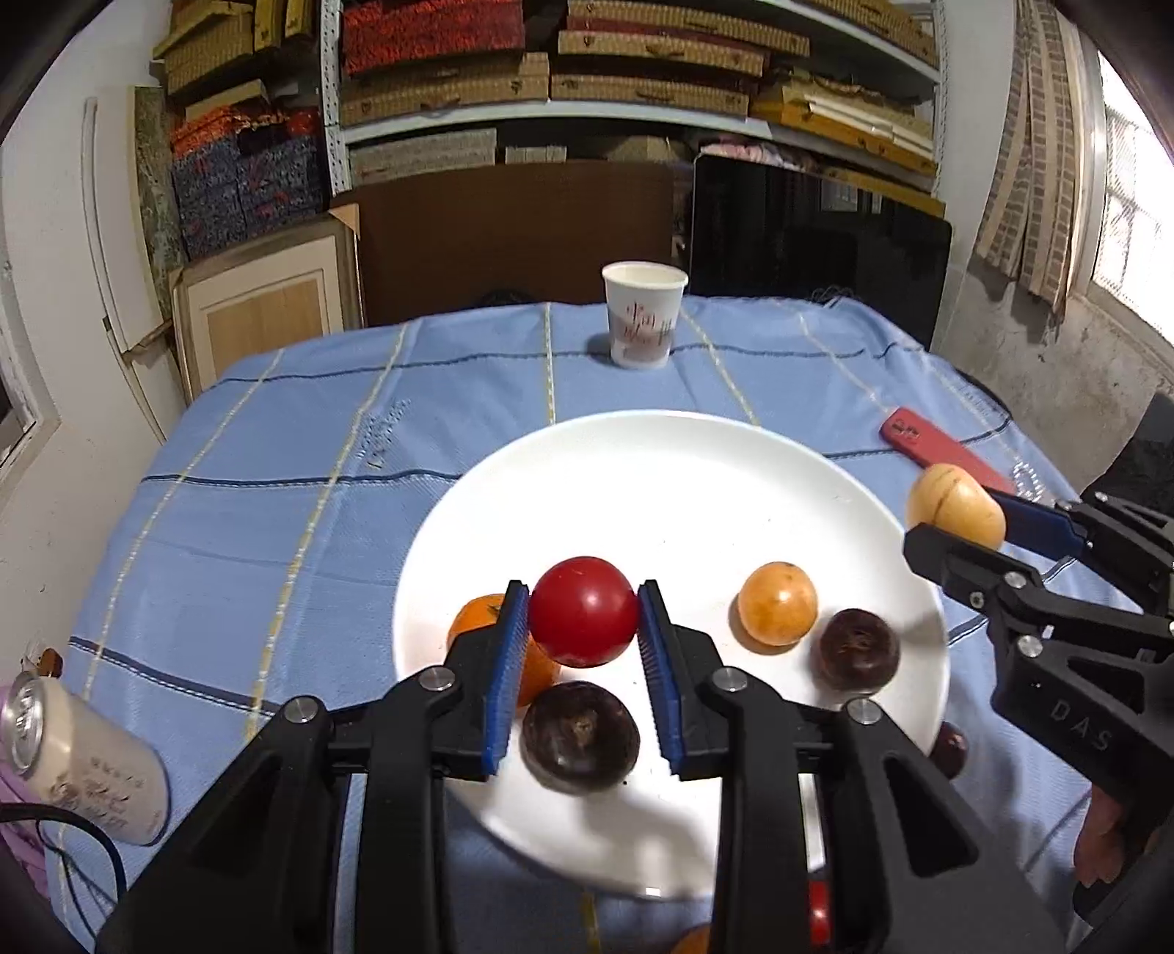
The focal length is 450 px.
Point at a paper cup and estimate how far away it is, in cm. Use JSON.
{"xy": [644, 314], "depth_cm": 34.4}
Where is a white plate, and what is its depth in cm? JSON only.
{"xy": [661, 470], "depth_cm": 26.5}
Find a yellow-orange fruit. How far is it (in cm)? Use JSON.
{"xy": [776, 604], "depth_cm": 17.7}
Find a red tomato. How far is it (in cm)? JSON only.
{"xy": [584, 624], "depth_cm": 10.7}
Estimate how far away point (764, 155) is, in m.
0.940
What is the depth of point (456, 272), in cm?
102.8
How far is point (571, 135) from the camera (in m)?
0.935
